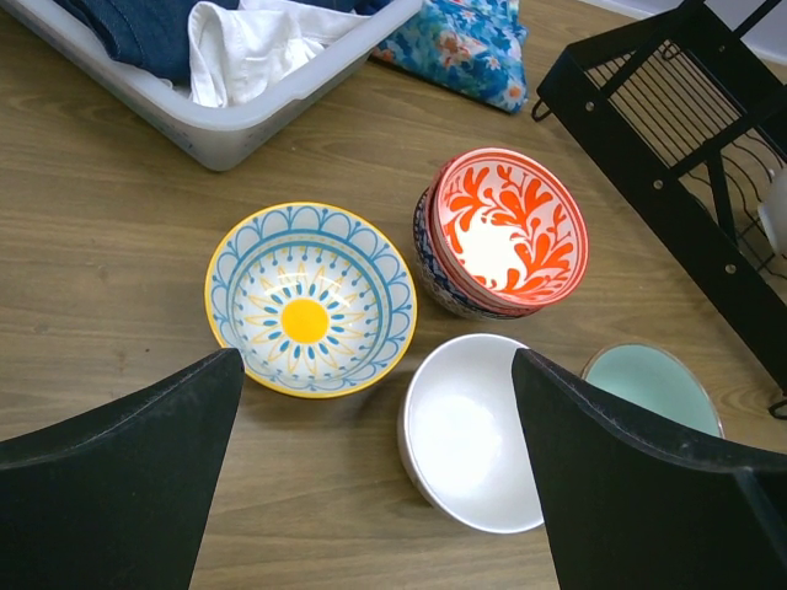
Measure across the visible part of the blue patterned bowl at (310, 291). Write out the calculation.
Physical size ~ 11.9 cm
Opposite edges: (241, 223), (382, 376)
Size in pixels = sqrt((382 - 241)**2 + (376 - 223)**2) = 208 px
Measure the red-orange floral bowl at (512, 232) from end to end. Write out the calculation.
Physical size ~ 11.4 cm
Opposite edges: (441, 177), (579, 283)
Size in pixels = sqrt((579 - 441)**2 + (283 - 177)**2) = 174 px
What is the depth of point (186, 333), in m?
0.313
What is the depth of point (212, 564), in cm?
27.0
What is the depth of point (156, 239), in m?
0.331
